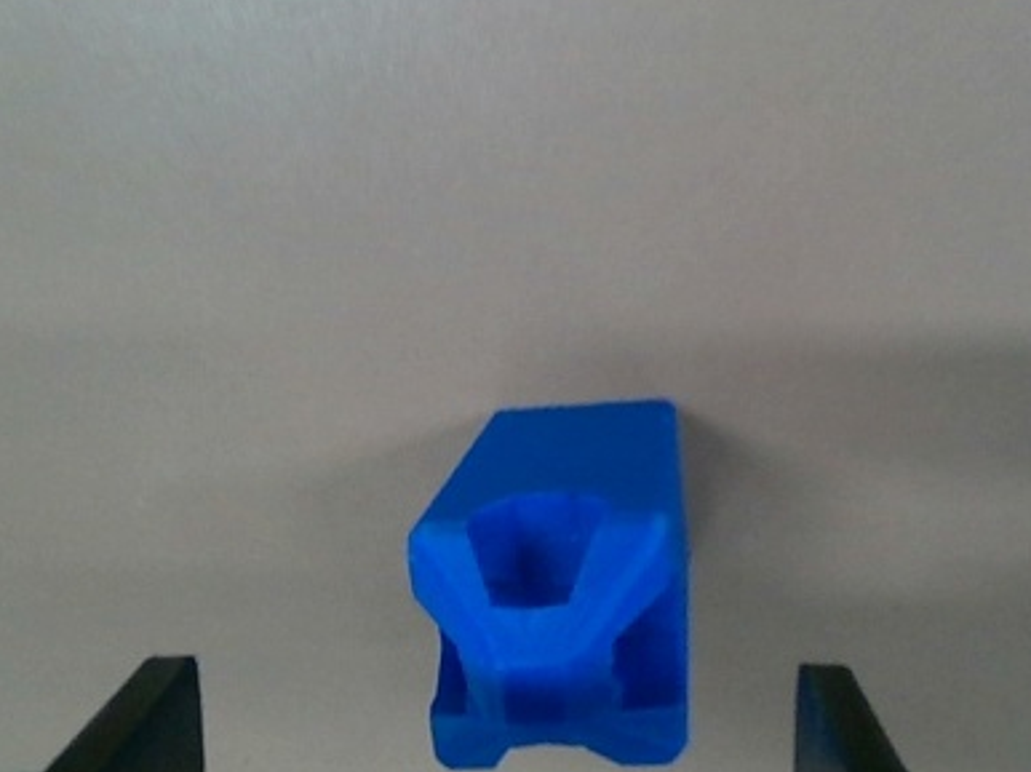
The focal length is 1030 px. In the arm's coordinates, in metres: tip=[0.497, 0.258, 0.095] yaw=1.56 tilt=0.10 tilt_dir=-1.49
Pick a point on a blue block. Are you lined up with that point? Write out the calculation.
Blue block: at (548, 554)
Spot straight below the gripper: (528, 626)
Offset right in the picture ≈ 0.002 m
Offset up in the picture ≈ 0.008 m
Picture right, in the arm's axes = (cos(yaw), sin(yaw)) = (cos(1.56), sin(1.56)) = (0.011, 1.000)
Picture up, in the arm's axes = (-sin(yaw), cos(yaw)) = (-1.000, 0.011)
Move = offset right × picture right + offset up × picture up = 0.002 × (0.011, 1.000) + 0.008 × (-1.000, 0.011) = (-0.008, 0.002) m
New position = tip + move = (0.497, 0.258) + (-0.008, 0.002) = (0.489, 0.260) m
Length of the move = √((-0.008)² + 0.002²) = 0.008 m
Lined up (within 0.02 m)? 0.008 < 0.02, so yes
